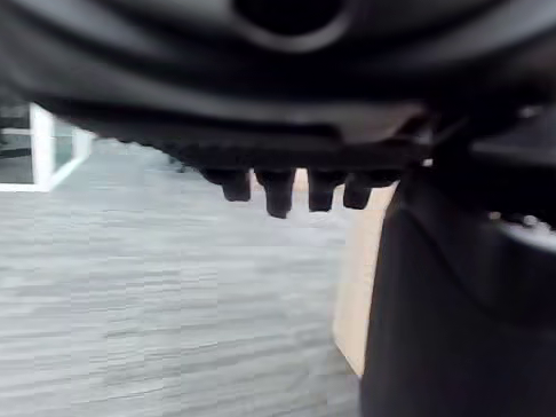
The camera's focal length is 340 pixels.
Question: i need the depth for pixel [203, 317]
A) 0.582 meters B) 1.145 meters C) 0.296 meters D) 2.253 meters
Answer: B) 1.145 meters

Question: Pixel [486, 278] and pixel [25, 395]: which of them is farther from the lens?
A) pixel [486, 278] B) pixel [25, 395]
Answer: B) pixel [25, 395]

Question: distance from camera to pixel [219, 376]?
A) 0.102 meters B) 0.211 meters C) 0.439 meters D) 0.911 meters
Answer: D) 0.911 meters

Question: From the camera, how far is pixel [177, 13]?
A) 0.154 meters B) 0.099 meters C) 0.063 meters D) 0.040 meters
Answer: D) 0.040 meters

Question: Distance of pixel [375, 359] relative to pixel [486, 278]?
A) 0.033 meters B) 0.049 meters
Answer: A) 0.033 meters

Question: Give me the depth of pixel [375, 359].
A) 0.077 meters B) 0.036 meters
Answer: A) 0.077 meters

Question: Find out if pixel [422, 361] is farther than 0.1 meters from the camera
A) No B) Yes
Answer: A) No

